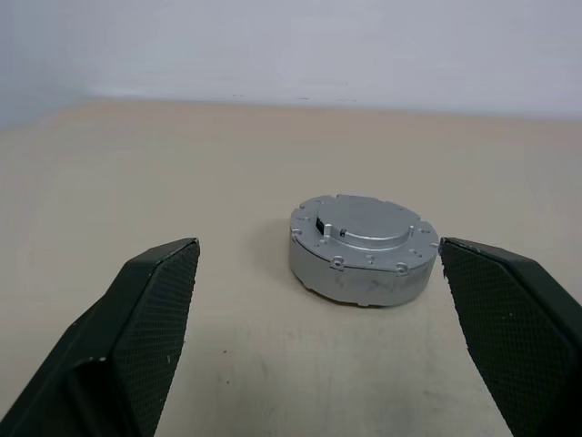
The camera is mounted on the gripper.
(1) Depth reading at the point at (235, 355)?
(A) 167 mm (B) 36 mm (C) 361 mm (D) 77 mm
Solution: A
(2) Need depth of the point at (484, 375) from the camera.
(A) 23 mm (B) 81 mm (C) 43 mm
Solution: B
(3) Tell me the distance from the camera to the point at (376, 415).
(A) 146 mm (B) 283 mm
Solution: A
(4) Estimate depth: the point at (187, 279).
(A) 196 mm (B) 44 mm (C) 21 mm (D) 93 mm
Solution: D
